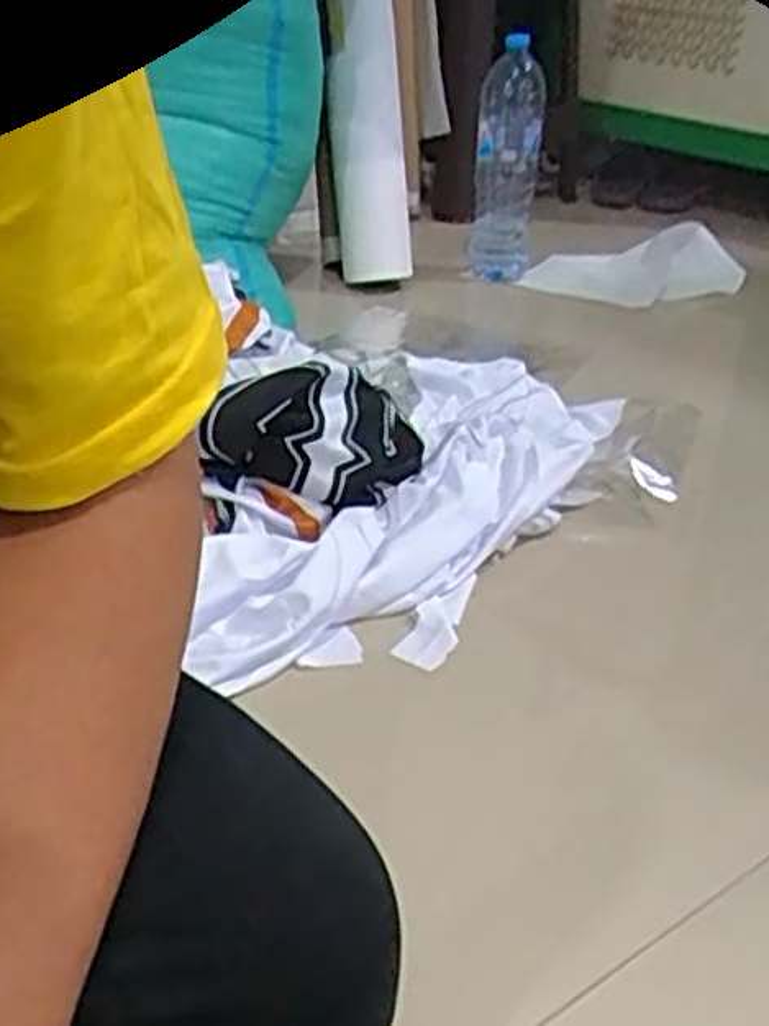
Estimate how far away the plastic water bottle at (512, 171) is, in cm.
144.7
